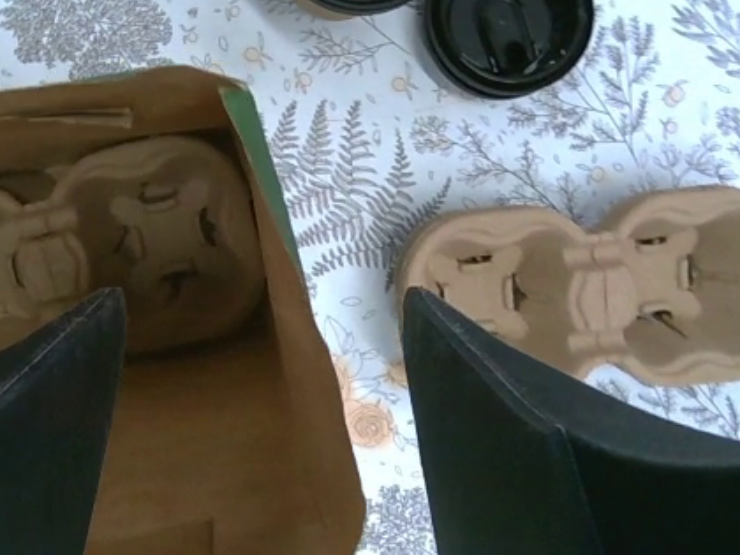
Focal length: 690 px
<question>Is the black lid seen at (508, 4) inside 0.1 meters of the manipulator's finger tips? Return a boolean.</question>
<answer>false</answer>
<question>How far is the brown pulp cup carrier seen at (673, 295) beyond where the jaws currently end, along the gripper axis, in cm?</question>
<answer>14.7 centimeters in the pointing direction.</answer>
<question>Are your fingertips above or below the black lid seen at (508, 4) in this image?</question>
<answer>In the image, the fingertips are below the black lid seen at (508, 4).</answer>
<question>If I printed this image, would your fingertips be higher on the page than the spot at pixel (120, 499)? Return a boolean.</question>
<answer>True.</answer>
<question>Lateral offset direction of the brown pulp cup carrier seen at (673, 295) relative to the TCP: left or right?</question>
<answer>My answer: right.</answer>
